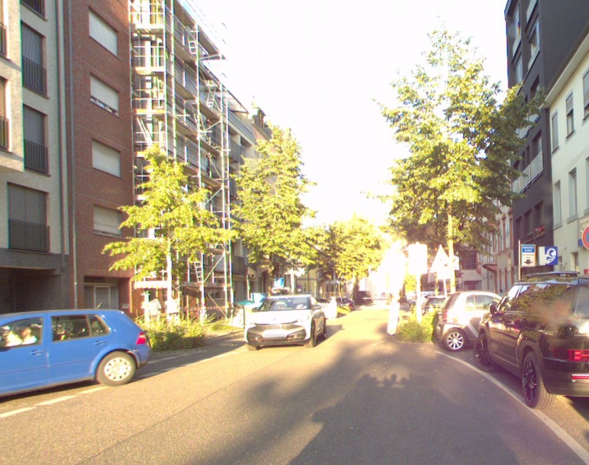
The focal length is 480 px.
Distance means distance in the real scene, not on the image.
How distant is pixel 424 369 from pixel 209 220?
11.4 meters

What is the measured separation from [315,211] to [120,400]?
19397 millimetres

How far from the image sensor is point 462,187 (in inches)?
615

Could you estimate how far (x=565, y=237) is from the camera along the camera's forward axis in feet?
60.2

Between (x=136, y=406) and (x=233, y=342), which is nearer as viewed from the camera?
(x=136, y=406)

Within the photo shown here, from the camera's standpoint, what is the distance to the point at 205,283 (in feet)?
93.1

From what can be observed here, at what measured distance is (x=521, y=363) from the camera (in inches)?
228

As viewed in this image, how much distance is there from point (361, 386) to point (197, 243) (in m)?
10.7

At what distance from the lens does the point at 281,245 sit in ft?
85.0

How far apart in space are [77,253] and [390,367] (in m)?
16.7

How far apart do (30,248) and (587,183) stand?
66.6 ft

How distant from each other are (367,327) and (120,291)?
11.8 meters

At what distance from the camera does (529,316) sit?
5.51m

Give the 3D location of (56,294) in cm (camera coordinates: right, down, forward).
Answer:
(-851, 249, 2150)

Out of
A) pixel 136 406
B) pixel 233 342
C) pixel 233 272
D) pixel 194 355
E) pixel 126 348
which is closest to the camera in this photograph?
pixel 136 406

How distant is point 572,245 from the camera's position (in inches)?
685

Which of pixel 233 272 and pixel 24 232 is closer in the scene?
pixel 24 232

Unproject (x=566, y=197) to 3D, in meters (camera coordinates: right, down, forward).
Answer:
(11.49, -1.65, 18.34)

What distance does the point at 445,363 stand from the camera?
915cm

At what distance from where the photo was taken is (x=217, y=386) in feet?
27.9

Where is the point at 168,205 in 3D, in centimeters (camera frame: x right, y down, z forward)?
(-374, -76, 1756)

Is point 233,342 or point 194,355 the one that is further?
point 233,342

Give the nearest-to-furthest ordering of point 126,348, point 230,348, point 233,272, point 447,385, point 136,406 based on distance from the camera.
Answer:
point 447,385, point 136,406, point 126,348, point 230,348, point 233,272
